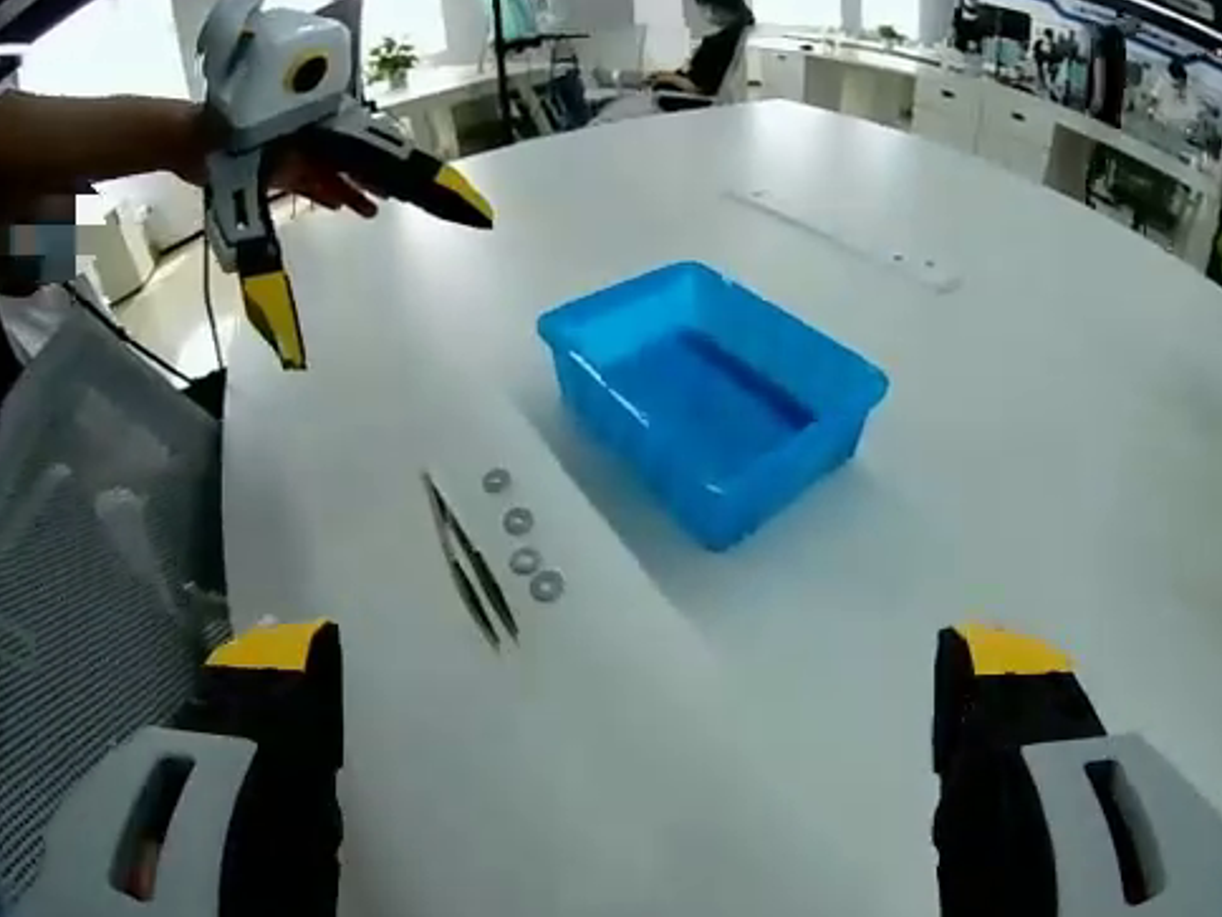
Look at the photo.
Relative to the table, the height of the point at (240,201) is 7 in.
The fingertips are 4 in off the table.
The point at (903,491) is 0 in above the table.
